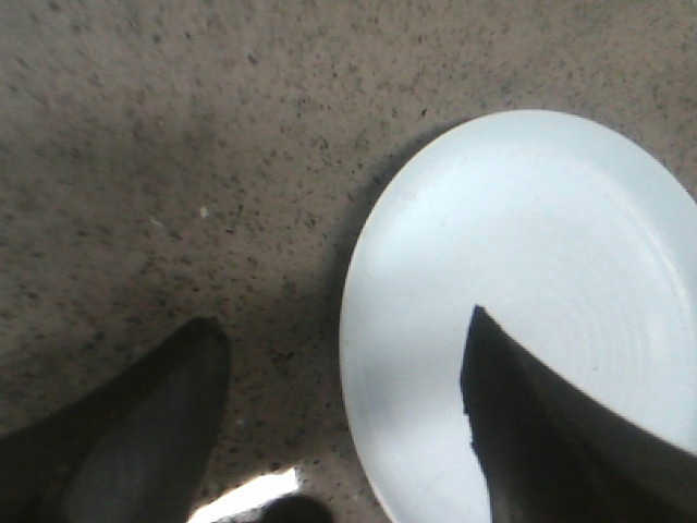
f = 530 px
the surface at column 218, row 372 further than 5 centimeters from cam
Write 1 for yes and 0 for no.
1
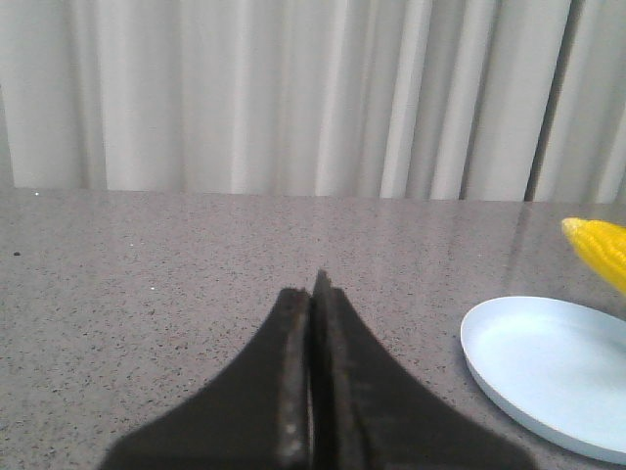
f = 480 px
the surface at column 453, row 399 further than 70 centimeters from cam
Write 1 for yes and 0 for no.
0
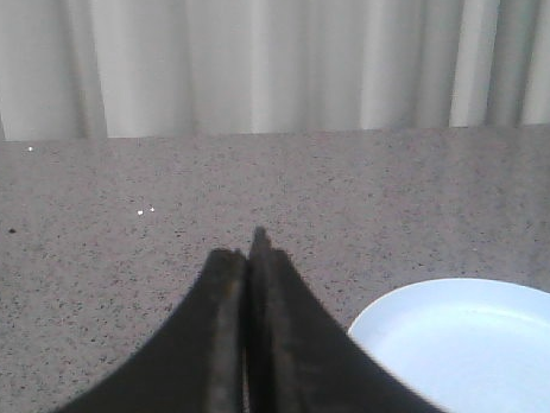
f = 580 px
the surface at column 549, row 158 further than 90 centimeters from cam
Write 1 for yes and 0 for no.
0
